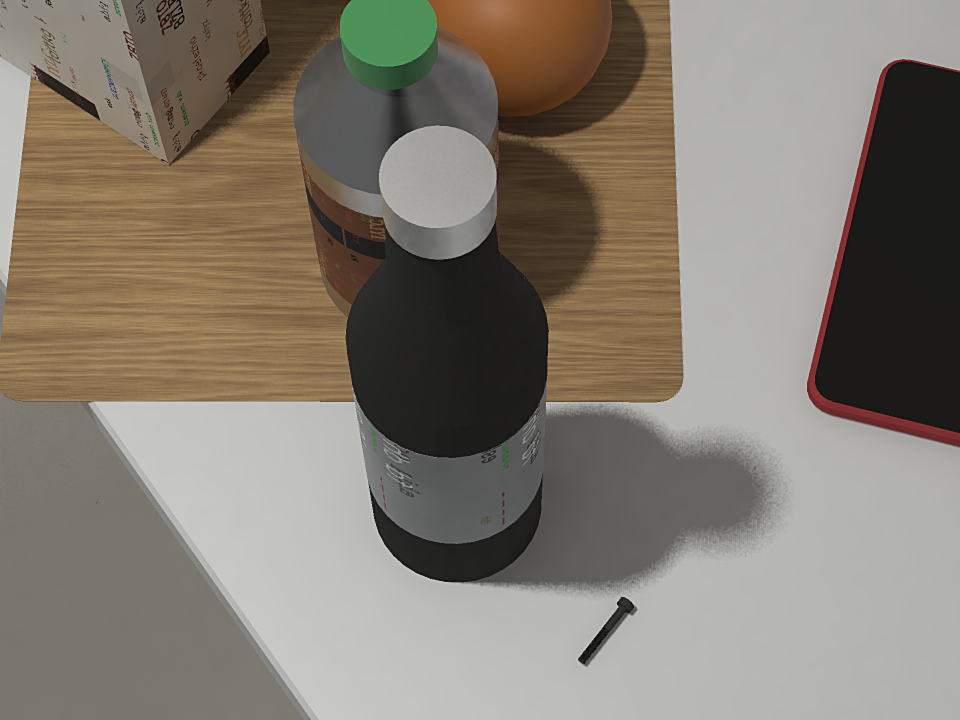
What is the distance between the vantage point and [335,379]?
761 millimetres

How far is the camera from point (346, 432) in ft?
2.471

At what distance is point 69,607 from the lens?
1413mm

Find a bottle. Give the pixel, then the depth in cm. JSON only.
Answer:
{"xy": [449, 367], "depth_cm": 58.6}

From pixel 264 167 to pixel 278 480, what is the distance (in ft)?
0.423

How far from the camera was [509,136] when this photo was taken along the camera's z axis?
2.637 ft

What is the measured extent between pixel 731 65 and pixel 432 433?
0.273 meters

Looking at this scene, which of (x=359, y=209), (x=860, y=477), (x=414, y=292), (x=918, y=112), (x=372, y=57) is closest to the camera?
(x=414, y=292)

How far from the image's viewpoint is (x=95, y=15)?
725 millimetres

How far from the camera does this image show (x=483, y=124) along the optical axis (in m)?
0.677

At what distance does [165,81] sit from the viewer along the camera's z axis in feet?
2.491

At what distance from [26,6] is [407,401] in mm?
258

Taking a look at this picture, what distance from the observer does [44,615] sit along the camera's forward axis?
1.410 metres

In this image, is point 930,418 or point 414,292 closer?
point 414,292

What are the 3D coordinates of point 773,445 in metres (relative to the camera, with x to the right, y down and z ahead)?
(0.105, 0.031, 0.749)

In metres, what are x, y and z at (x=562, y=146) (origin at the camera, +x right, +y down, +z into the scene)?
(0.032, -0.082, 0.802)

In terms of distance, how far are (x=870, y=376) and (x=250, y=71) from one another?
10.49 inches

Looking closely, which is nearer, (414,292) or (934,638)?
(414,292)
